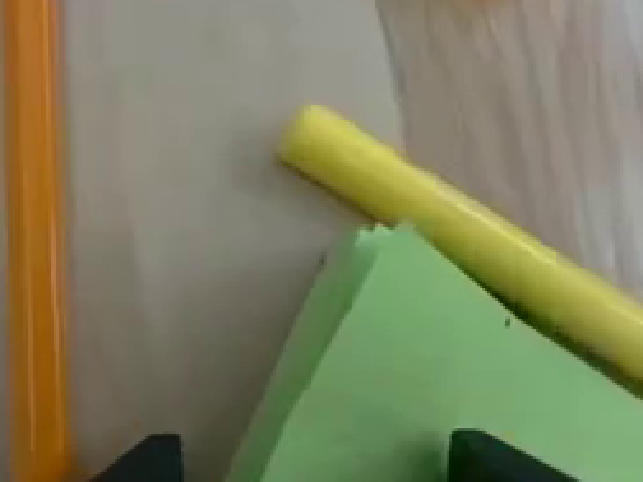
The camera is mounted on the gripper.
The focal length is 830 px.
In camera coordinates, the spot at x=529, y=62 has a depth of 142 mm.
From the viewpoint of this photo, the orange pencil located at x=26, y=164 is 106 mm away.
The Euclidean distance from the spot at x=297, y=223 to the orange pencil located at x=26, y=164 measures 39 mm.
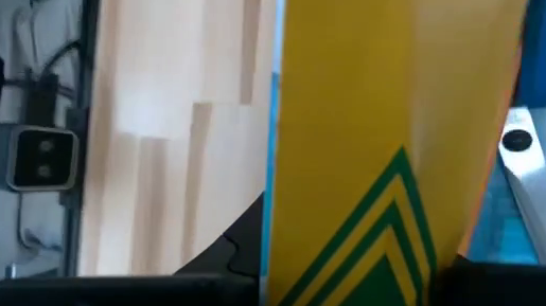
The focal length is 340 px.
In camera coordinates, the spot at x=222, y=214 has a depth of 220 mm.
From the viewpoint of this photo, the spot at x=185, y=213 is 231 mm away.
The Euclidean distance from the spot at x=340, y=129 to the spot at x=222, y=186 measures 177 mm.
